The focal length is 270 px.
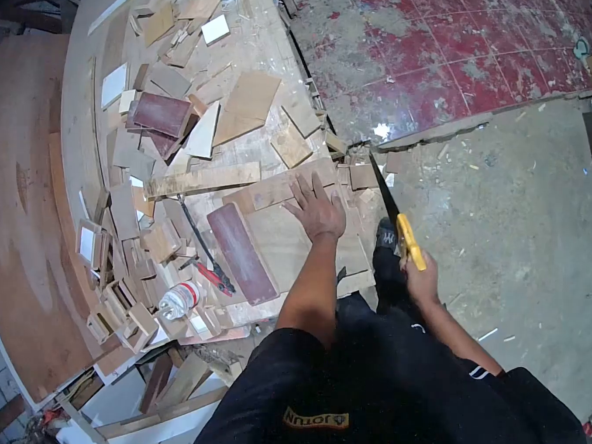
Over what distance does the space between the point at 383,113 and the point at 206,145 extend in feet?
2.74

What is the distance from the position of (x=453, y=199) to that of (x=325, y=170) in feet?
3.09

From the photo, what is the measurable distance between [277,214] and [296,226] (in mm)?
58

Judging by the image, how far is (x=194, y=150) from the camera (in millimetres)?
699

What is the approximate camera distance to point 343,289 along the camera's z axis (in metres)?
0.70

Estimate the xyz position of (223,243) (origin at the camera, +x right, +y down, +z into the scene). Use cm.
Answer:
(-19.7, 5.7, 70.7)

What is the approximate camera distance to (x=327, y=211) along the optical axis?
61.6cm

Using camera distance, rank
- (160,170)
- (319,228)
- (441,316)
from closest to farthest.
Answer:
1. (441,316)
2. (319,228)
3. (160,170)

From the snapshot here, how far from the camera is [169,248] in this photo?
0.71 m

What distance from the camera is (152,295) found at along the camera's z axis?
831 millimetres

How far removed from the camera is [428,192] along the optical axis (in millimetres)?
1251

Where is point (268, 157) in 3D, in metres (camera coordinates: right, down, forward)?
(-0.075, -0.167, 0.690)

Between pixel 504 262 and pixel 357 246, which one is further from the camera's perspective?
pixel 504 262

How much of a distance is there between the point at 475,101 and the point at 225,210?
122.2 centimetres

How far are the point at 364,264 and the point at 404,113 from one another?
0.83 metres

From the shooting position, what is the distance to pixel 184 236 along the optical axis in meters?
0.76

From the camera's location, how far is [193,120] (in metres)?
0.71

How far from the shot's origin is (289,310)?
0.38 m

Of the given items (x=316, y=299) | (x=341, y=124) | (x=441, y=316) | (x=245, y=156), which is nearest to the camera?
(x=316, y=299)

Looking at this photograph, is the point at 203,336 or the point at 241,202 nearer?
the point at 241,202

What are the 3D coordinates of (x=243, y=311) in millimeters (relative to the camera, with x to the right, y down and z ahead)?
(-167, 265, 771)

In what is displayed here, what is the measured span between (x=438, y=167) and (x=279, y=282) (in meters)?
1.03

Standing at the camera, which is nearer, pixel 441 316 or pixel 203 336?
pixel 441 316
